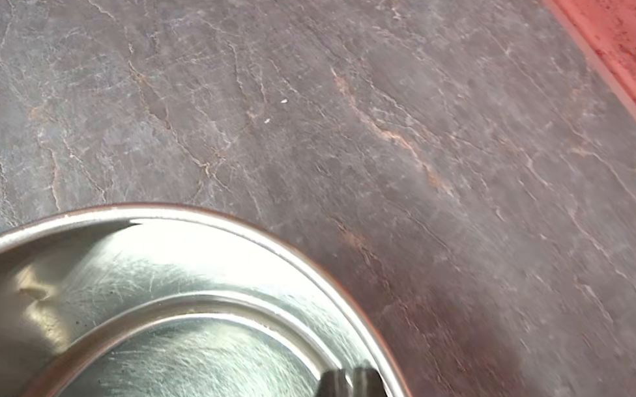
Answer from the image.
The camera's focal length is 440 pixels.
Operator: What's the depth to pixel 121,101? Round it.
Robot: 45 cm.
Operator: Tell me the distance from the camera to pixel 472,228. Round it.
Robot: 40 cm.
Operator: Report the depth value at pixel 199,0. Round it.
Robot: 51 cm.
Operator: Please tell me the depth of pixel 403,97 as seen from the camera. Round it.
Robot: 46 cm.
Operator: If I drew a straight line from pixel 472,228 to pixel 121,101, how long would it be? Round it.
Robot: 36 cm.
Operator: Quick check: how far is pixel 279,112 from pixel 403,97? Round it.
Robot: 13 cm.
Operator: Determine the distance from pixel 299,231 to pixel 206,151. Round it.
Robot: 12 cm.
Operator: Estimate the camera's range to pixel 299,231. Round it.
Robot: 39 cm.
